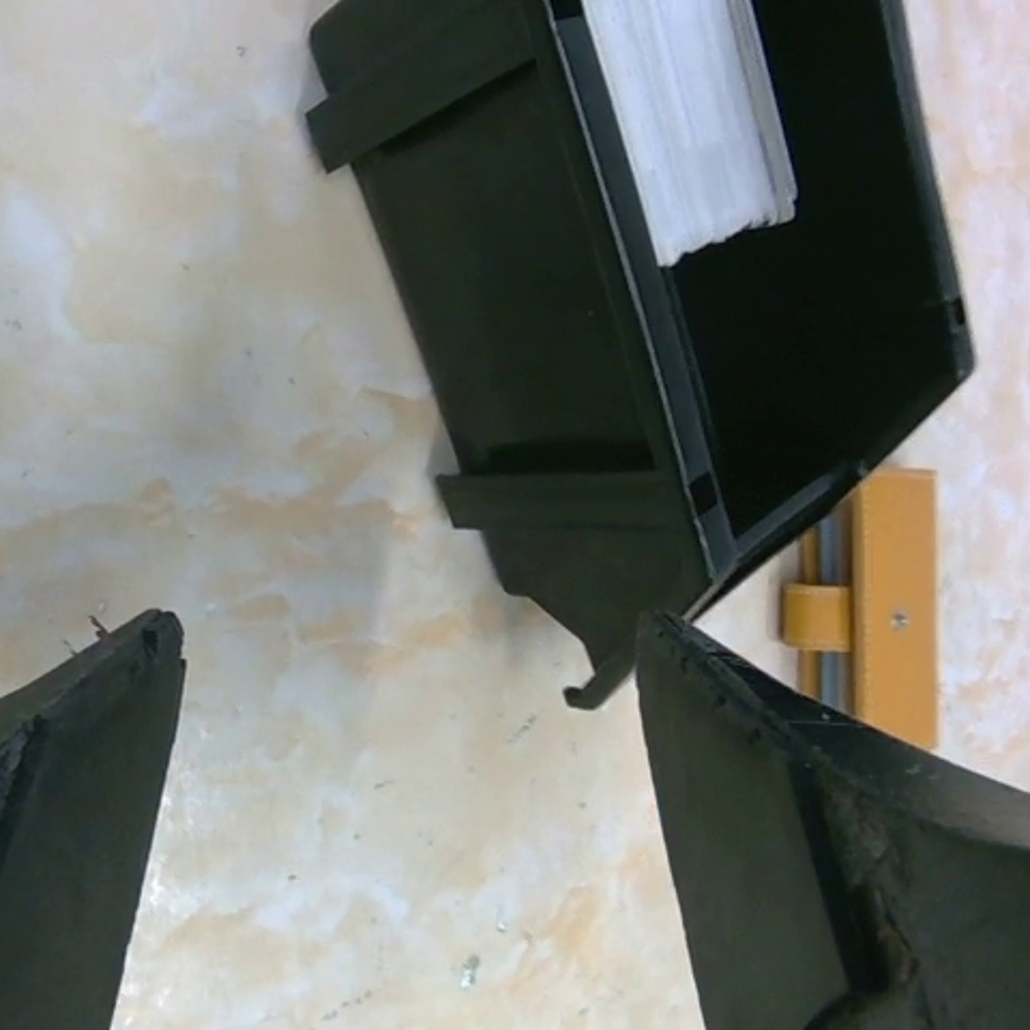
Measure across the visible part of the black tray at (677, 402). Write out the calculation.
Physical size ≈ 13.0 cm
Edge pixels: (428, 368), (934, 183)
Size in pixels = sqrt((934 - 428)^2 + (368 - 183)^2) = 539 px
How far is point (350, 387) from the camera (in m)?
0.221
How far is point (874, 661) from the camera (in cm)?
31.0
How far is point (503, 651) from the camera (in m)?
0.249
